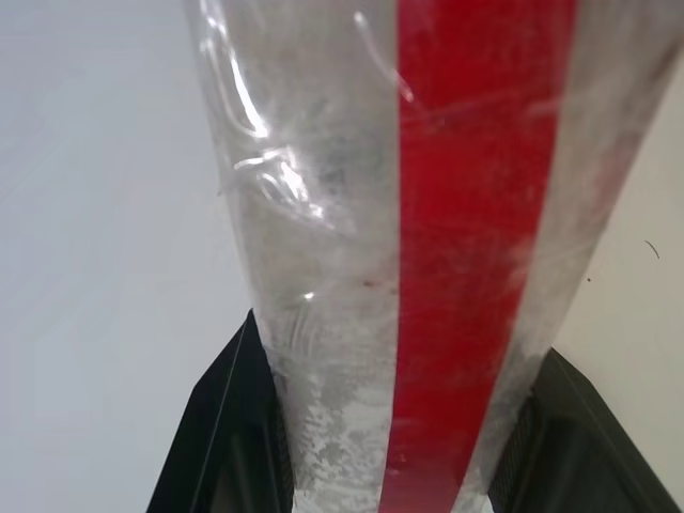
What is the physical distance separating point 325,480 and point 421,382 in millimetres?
30

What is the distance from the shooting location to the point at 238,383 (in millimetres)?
66

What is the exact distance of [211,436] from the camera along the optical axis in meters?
0.061

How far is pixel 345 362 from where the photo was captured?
6.1 cm

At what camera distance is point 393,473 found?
67 millimetres

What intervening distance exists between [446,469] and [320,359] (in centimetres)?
2.7

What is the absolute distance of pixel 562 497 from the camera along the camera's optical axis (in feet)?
0.211

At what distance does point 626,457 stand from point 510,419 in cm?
1.6

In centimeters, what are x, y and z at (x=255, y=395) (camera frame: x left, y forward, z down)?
(1.3, 6.5, 2.1)

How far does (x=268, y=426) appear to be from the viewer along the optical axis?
0.064m

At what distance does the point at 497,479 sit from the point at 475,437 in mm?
14

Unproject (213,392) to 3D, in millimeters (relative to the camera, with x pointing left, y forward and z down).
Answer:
(20, 64, 20)

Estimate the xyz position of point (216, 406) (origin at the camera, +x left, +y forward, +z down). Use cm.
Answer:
(1.9, 6.4, 2.2)

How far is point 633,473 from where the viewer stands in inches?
2.36

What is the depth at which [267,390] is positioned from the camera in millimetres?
67

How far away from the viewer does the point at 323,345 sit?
0.062m

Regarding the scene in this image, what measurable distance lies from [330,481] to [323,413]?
0.056ft

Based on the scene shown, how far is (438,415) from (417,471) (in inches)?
0.49
